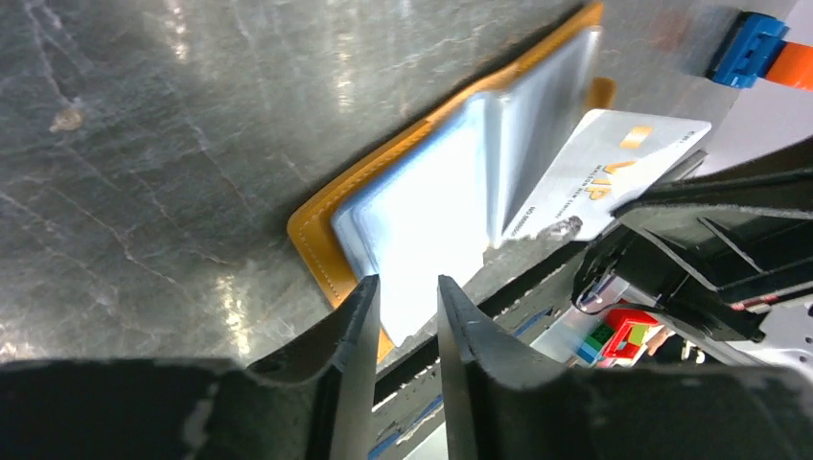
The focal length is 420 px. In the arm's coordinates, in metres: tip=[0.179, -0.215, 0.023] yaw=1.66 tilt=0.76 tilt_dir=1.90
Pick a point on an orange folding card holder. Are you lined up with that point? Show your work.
Orange folding card holder: pixel (312, 234)
Spot straight below the gripper: (386, 265)
Error right in the image ~ -0.025 m
Error up in the image ~ 0.028 m
Image right, in the arm's axes = (cos(yaw), sin(yaw)) = (cos(1.66), sin(1.66)) = (-0.089, 0.996)
Image up, in the arm's axes = (-sin(yaw), cos(yaw)) = (-0.996, -0.089)
Move = error right * image right + error up * image up = -0.025 * (-0.089, 0.996) + 0.028 * (-0.996, -0.089) = (-0.026, -0.027) m
Target = tip + move = (0.179, -0.215) + (-0.026, -0.027) = (0.153, -0.242) m
Distance to move = sqrt((-0.026)**2 + (-0.027)**2) = 0.037 m
Lined up (within 0.02 m)? 0.037 >= 0.02, so no
